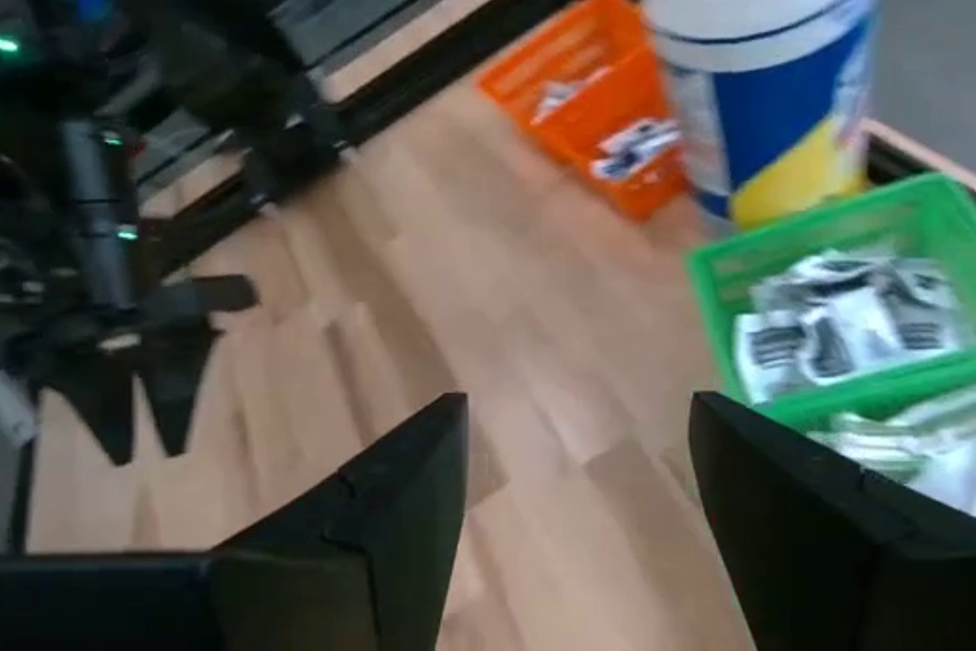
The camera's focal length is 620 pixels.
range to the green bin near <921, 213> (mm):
357
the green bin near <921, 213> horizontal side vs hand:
right
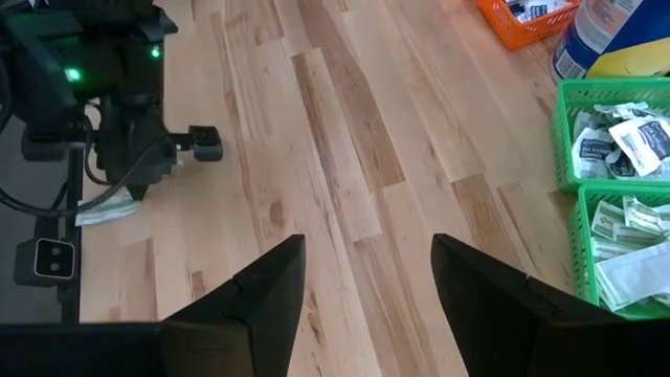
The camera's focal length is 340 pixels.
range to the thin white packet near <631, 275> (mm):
277
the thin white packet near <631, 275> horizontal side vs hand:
right
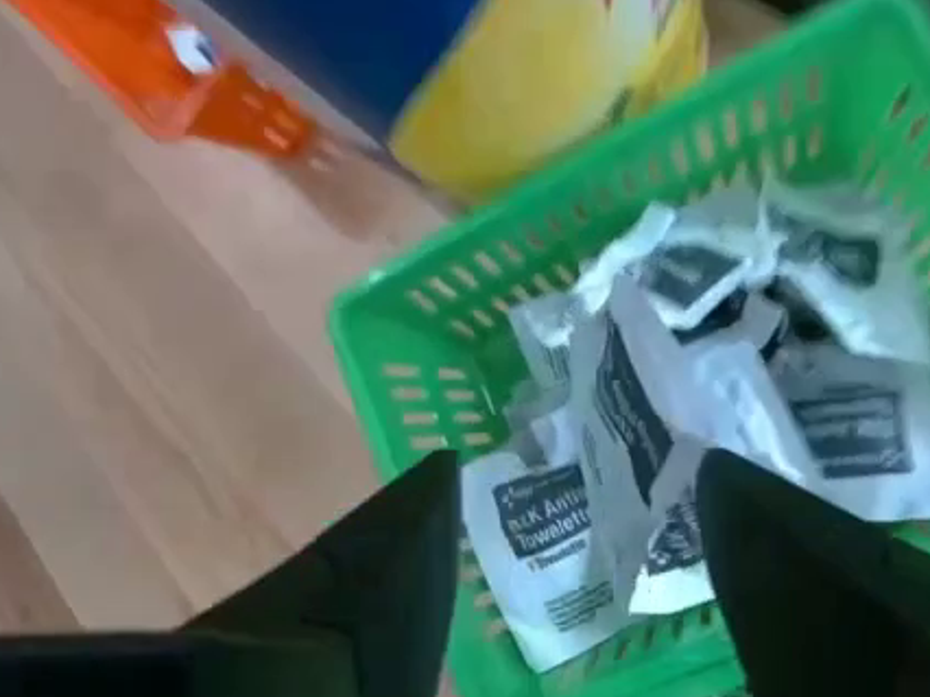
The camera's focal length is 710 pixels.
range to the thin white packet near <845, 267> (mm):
170
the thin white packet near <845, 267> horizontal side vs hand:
right
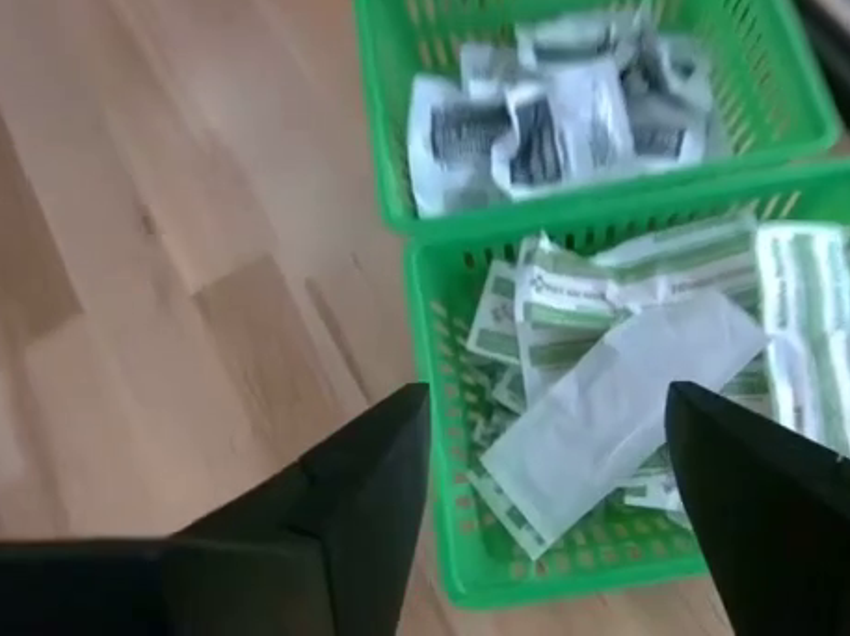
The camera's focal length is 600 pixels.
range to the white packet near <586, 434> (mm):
181
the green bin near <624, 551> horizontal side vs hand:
right
